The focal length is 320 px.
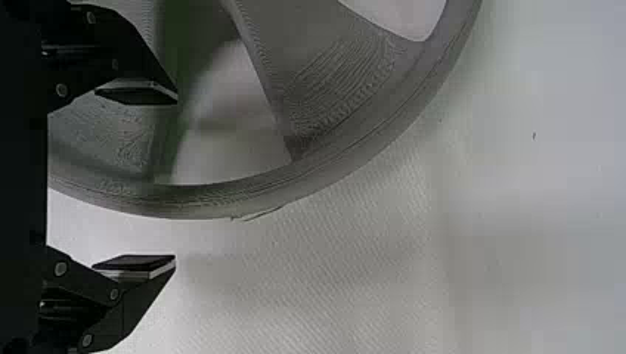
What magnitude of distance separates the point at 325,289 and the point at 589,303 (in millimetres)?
147

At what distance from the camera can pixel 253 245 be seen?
18.4 cm

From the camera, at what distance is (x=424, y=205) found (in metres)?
0.182

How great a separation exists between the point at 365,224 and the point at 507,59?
0.423 feet

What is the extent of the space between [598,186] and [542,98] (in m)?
0.059

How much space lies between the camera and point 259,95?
0.185 metres

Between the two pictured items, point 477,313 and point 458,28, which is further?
point 477,313

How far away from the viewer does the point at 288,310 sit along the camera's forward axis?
0.181 m

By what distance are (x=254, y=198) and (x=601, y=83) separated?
0.683 feet

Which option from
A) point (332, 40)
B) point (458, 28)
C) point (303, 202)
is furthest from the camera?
point (303, 202)

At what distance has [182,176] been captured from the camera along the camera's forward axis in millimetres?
183

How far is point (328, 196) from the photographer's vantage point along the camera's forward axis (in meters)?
0.184

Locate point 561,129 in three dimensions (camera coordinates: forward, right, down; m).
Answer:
(0.182, 0.143, -0.030)

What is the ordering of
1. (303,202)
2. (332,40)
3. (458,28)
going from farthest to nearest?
(303,202) > (332,40) > (458,28)

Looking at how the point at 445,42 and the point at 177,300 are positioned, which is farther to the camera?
the point at 177,300

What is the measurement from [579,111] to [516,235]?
0.082 m

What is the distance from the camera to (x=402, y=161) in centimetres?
18.4

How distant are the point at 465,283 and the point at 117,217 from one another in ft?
0.676

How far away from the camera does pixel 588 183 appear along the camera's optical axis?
0.588ft

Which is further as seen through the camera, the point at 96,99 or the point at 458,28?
the point at 96,99

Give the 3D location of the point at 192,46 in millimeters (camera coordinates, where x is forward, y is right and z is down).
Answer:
(183, -70, -77)

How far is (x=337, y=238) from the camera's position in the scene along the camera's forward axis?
0.182 metres

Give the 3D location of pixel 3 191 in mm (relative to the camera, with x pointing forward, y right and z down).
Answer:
(69, -68, 2)
